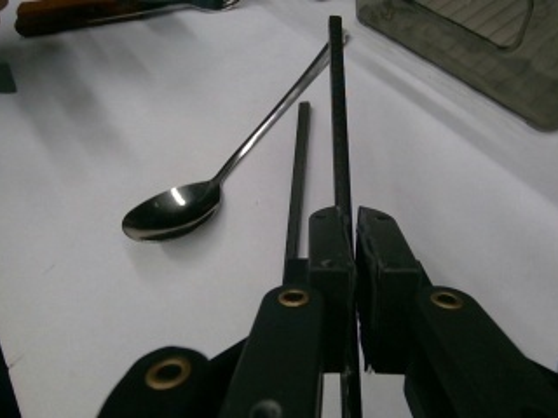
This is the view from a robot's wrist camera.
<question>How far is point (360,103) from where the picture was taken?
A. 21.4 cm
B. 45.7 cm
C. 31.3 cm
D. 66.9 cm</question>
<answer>A.</answer>
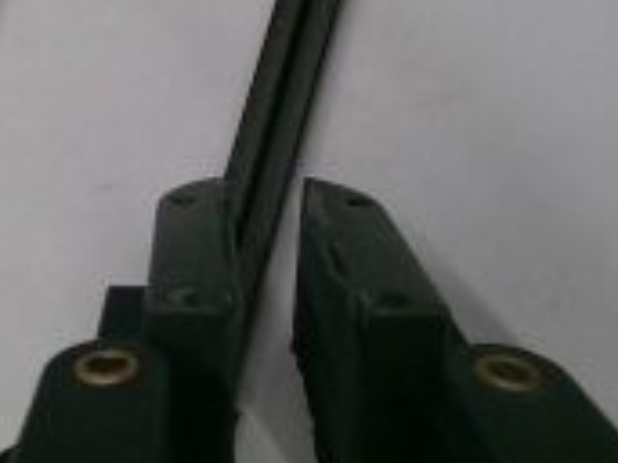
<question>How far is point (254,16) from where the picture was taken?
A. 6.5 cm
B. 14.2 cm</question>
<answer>B.</answer>
